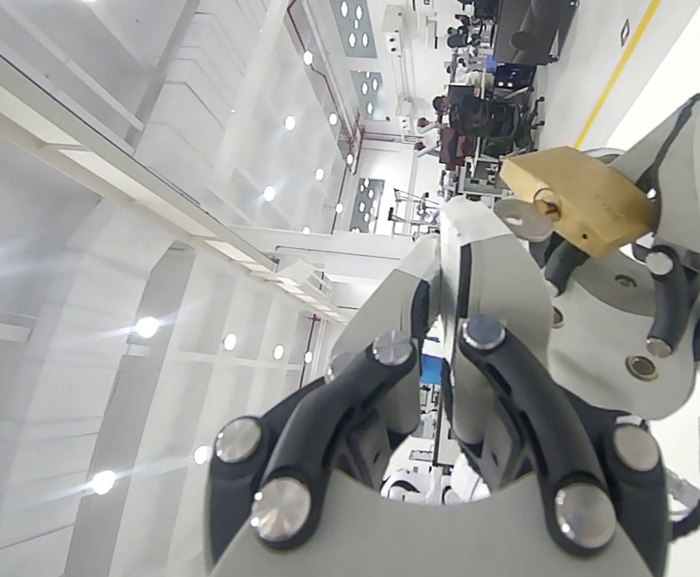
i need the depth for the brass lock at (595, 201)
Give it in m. I'd estimate 0.13 m.
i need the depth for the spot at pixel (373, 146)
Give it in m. I'd estimate 6.31 m.
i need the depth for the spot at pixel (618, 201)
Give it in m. I'd estimate 0.13 m.
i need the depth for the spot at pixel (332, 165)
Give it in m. I'd estimate 6.49 m.
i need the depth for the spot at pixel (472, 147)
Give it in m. I'd estimate 4.64 m.
